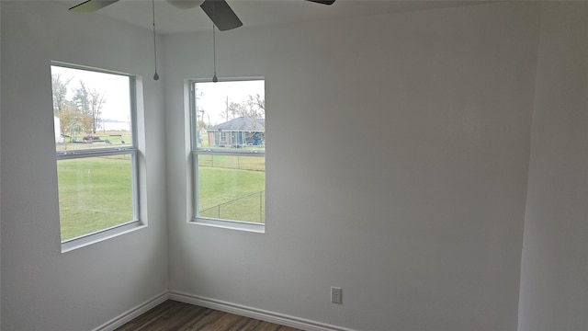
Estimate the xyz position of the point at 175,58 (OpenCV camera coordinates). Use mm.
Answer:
(-1067, -967, 3328)

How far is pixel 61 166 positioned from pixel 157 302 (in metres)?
1.56

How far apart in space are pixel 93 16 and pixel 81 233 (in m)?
1.62

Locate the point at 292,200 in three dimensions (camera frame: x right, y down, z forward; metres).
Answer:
(-0.01, 0.29, 3.04)

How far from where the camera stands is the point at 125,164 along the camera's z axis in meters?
3.19

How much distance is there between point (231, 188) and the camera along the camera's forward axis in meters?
3.38

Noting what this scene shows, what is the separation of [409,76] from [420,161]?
23.8 inches

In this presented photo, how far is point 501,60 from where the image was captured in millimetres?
2369

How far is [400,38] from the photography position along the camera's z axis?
8.57 ft

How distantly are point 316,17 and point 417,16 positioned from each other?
71 centimetres

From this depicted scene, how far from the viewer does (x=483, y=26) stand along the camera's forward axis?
2393mm

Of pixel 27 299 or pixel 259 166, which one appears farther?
pixel 259 166

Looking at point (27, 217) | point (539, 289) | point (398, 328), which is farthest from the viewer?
point (398, 328)

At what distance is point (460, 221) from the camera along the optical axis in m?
2.55

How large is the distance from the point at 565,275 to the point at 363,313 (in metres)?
1.63

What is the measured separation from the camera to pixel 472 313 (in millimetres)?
2566

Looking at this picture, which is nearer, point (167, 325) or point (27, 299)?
point (27, 299)

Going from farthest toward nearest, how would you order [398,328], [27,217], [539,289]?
1. [398,328]
2. [27,217]
3. [539,289]

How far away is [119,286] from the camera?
9.97 feet

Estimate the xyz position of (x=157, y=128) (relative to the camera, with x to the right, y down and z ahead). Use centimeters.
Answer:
(-124, -34, 336)

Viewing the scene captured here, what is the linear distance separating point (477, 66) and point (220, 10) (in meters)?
1.71

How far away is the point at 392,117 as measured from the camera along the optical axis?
267 centimetres
